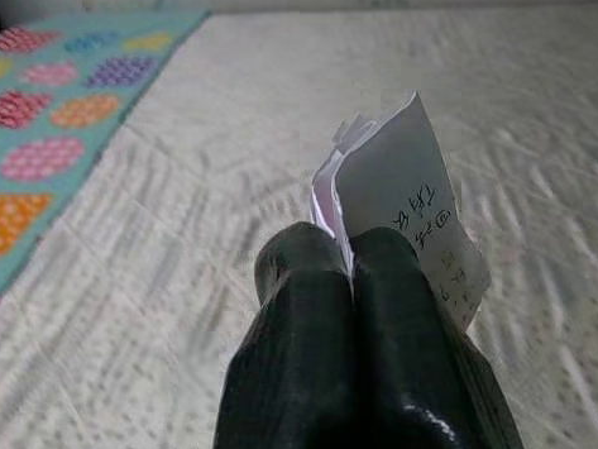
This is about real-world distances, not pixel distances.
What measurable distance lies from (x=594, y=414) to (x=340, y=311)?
453 mm

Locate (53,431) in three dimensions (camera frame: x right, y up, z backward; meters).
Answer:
(-0.214, -0.180, -0.445)

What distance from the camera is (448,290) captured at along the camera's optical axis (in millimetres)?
145

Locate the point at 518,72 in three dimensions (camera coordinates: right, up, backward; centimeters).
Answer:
(40.6, 28.0, -95.3)

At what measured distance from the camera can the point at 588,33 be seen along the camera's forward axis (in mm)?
1076

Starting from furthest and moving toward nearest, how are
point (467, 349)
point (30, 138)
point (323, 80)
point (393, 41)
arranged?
point (393, 41)
point (323, 80)
point (30, 138)
point (467, 349)

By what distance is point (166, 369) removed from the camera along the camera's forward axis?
48.6 cm

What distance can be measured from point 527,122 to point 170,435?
0.69 meters

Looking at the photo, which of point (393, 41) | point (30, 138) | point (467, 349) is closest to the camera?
point (467, 349)

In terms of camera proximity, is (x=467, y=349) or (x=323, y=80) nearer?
(x=467, y=349)

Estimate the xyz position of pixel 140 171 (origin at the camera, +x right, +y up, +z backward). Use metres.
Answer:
(-0.237, 0.078, -0.767)

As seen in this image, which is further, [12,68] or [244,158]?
[12,68]

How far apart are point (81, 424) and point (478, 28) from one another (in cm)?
109.3

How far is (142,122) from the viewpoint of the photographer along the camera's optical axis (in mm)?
892

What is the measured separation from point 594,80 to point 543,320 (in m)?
0.61

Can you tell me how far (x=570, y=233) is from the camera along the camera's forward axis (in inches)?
23.69

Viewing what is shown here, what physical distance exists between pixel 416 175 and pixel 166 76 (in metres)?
1.01

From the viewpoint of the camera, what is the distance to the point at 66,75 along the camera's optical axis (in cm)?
106.2

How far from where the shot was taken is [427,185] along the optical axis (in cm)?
12.4

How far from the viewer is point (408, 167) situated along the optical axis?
11.6 cm

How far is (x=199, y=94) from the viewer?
964 mm

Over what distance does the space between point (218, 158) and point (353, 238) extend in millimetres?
704
